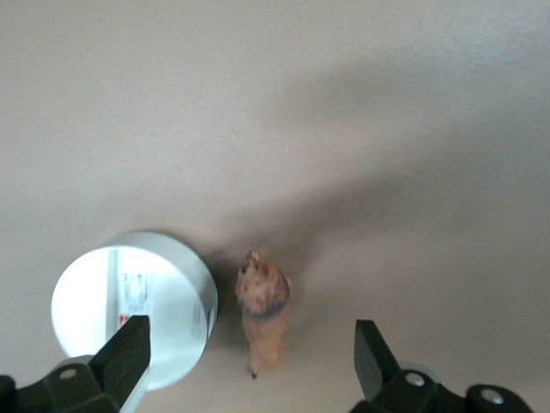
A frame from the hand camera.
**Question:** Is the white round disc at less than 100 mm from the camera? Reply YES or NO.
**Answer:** NO

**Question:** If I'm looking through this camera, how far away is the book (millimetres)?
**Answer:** Book not visible

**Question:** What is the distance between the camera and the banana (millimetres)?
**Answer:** No banana visible

